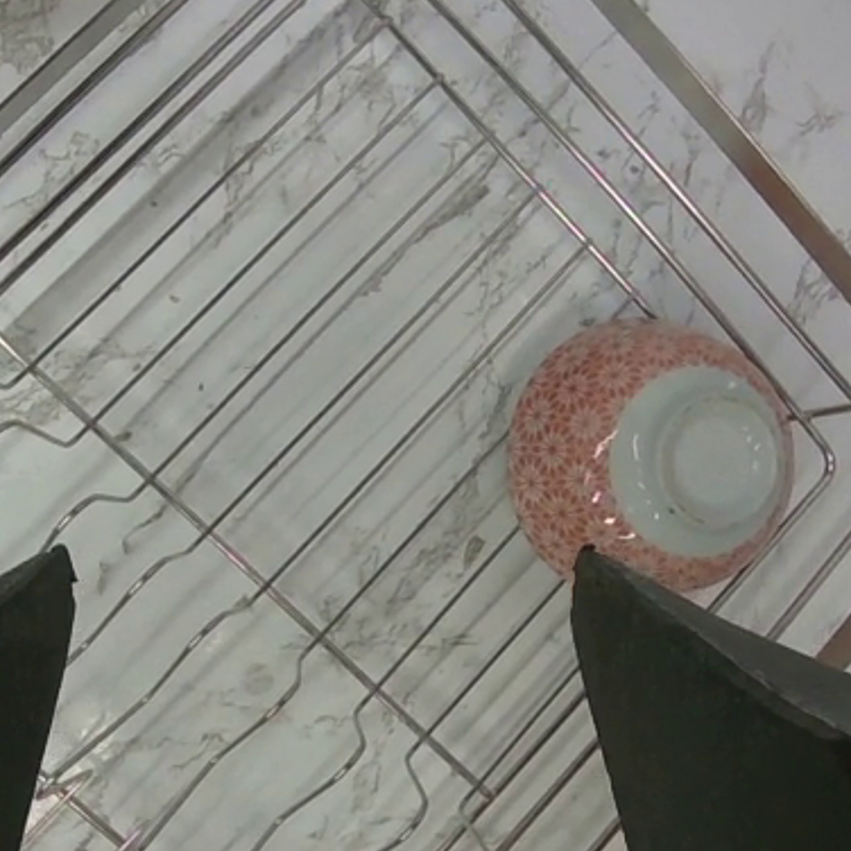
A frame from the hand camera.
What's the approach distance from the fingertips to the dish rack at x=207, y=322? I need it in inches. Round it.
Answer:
Roughly 8 in.
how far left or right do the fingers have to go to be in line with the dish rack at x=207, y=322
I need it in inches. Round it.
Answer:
Should be 2 in left.
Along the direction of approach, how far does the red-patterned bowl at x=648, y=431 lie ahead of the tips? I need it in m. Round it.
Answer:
Still 0.13 m.
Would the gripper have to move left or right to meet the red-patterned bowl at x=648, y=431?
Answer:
That's right.
